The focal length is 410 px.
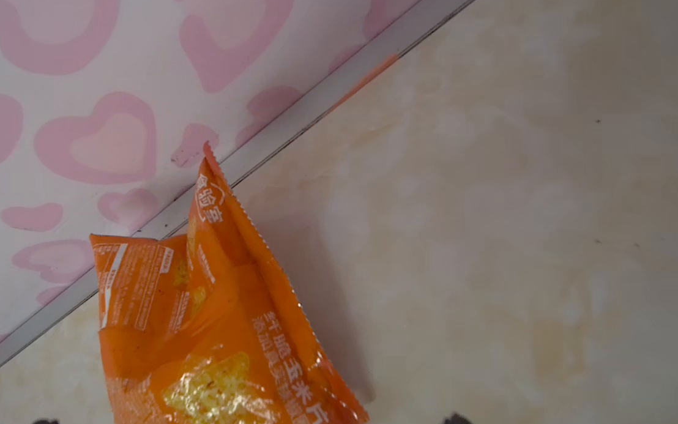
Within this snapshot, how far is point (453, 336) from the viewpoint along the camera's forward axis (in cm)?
18.0

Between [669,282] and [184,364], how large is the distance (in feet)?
0.57

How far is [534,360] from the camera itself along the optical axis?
0.17m

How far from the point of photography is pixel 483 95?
0.20 metres

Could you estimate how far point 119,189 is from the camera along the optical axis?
0.26 meters

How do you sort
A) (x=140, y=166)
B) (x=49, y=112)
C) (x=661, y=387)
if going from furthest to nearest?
(x=140, y=166)
(x=49, y=112)
(x=661, y=387)

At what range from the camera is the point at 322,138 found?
23.0cm

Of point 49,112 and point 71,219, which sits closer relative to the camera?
point 49,112

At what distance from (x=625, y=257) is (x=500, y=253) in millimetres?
37

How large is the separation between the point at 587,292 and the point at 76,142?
0.821ft

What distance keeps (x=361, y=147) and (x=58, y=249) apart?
236 mm

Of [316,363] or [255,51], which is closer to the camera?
[316,363]

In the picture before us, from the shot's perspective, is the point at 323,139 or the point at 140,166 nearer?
the point at 323,139

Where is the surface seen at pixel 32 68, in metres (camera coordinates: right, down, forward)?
(-0.148, -0.066, 0.171)

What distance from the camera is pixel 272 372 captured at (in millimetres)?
164

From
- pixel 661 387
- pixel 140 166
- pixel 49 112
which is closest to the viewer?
pixel 661 387

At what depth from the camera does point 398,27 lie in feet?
0.83

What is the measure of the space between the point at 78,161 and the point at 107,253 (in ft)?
0.20

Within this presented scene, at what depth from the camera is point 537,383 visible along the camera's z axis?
0.547ft

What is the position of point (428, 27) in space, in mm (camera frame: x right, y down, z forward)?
(46, -95, 242)

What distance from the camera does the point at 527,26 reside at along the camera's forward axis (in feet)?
0.68

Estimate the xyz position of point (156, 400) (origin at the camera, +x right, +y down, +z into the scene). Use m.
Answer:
(-0.079, 0.076, 0.165)
